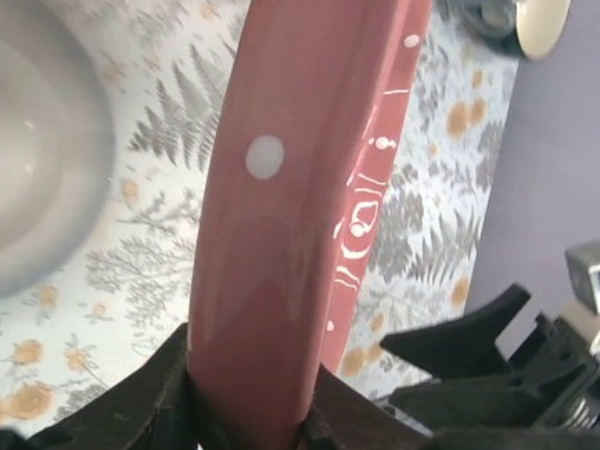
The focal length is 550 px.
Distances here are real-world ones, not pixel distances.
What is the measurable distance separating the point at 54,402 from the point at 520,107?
67.2cm

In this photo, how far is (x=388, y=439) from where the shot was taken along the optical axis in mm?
73

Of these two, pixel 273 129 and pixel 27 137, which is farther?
pixel 27 137

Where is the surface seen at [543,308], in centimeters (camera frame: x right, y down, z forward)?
(32.3, 11.2, 75.0)

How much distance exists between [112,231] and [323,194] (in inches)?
13.13

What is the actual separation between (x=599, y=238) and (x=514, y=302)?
327 mm

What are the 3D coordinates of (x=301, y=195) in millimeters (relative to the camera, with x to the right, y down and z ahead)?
(0, -4, 83)

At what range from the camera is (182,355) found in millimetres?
113

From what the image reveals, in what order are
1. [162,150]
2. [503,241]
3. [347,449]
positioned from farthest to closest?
[503,241] → [162,150] → [347,449]

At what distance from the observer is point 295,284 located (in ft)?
0.279

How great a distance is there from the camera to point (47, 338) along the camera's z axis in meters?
0.365

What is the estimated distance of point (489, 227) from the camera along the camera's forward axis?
798mm

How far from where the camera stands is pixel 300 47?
0.271 ft

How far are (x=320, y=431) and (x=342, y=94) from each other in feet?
0.159

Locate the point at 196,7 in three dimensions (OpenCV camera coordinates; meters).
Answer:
(-0.075, -0.154, 0.393)

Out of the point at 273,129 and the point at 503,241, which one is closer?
the point at 273,129

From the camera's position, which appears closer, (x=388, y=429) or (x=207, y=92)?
(x=388, y=429)

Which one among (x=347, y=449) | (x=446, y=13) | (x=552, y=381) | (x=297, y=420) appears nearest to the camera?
(x=347, y=449)

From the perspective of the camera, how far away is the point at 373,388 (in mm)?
670

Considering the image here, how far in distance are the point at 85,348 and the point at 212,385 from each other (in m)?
0.330

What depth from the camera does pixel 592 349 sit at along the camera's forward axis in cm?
37.1

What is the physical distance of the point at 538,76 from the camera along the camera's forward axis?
0.747m

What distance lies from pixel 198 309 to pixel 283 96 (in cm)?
3.9
